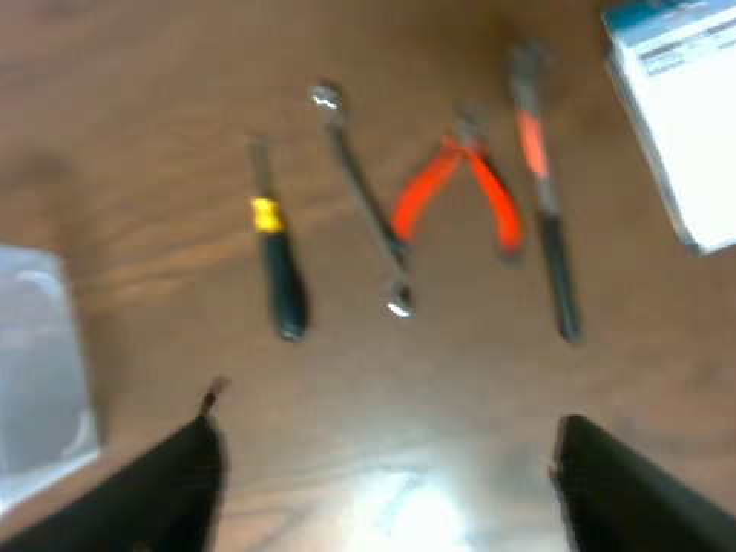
**Distance of the spot at 643,106 from the lens? Write numbers in words.**
twenty-eight centimetres

**Please determine how far apart the spot at 178,134 and the spot at 448,333 are. Write numbers in words.**
twenty-four centimetres

**Along the viewing direction, how far away is the spot at 178,134? Write numbers in words.**
thirty-seven centimetres

**What distance separates the spot at 282,89 from the camera? Write numbers in words.**
thirty-five centimetres

**depth from camera for the spot at 448,333
Write numbers in words.**
thirty-three centimetres

**Report the depth value at the spot at 266,72. Write numbers in words.**
thirty-six centimetres

**What depth does the camera see the spot at 463,319 at? Write numbers in words.**
thirty-two centimetres

